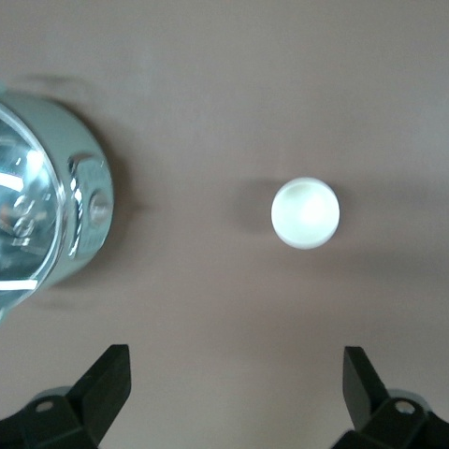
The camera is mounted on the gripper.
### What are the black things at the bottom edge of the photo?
Gripper fingers

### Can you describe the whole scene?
A plain, pale brownish-grey surface holds a small round white object on the right. On the left, partly cut off, is a pale grey-green rounded container with a shiny, see-through face and a latch-like part on its side. Two black gripper fingers reach in from the bottom corners.

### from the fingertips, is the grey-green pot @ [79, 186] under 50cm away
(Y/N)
Y

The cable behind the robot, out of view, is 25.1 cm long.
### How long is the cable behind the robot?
The cable is 25.1 cm long.

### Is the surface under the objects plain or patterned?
Plain, with no clear pattern

